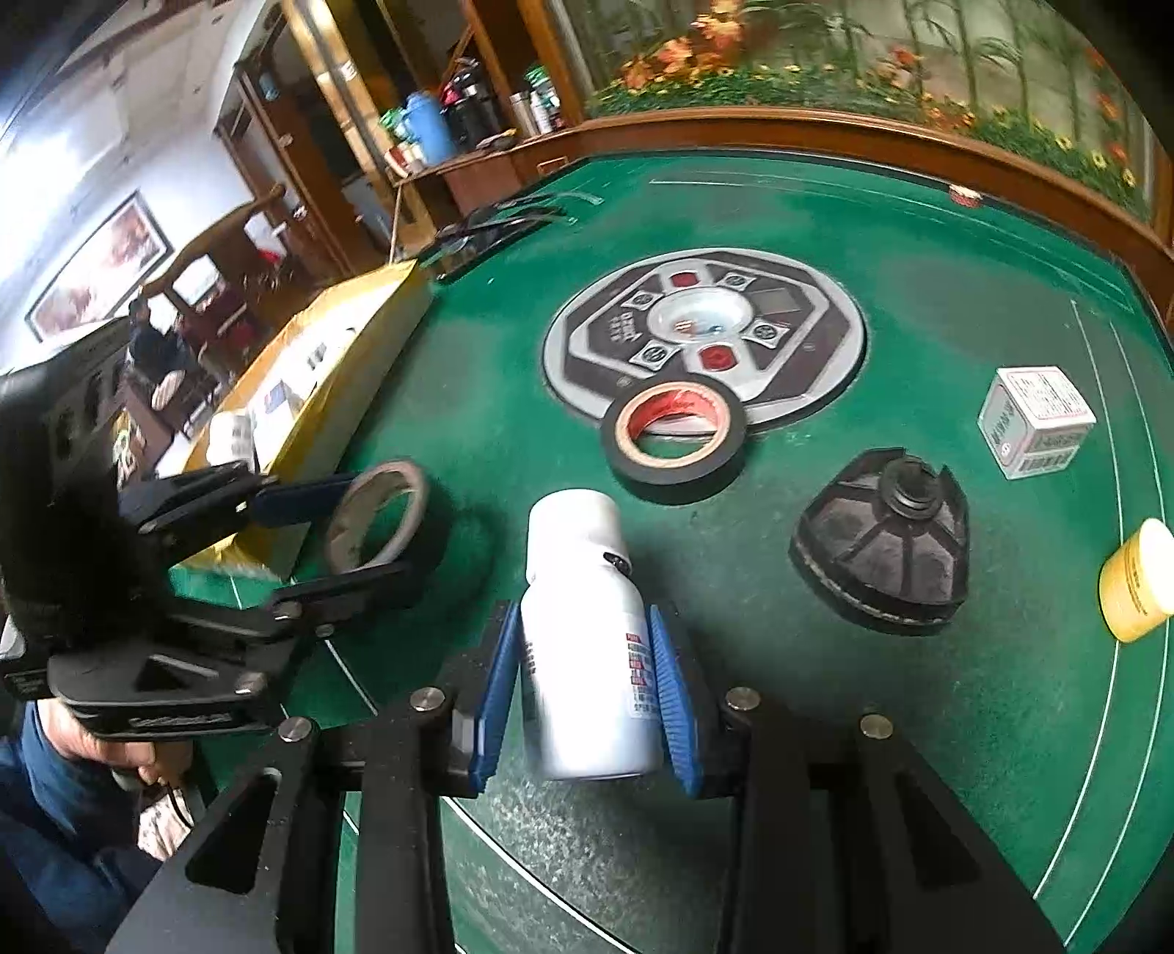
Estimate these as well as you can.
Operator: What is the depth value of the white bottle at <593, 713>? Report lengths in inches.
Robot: 3.5 in
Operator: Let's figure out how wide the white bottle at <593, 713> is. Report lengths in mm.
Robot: 30 mm
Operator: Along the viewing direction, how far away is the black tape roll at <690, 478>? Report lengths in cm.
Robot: 16.4 cm
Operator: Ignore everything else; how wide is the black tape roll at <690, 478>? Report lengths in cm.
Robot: 5.9 cm
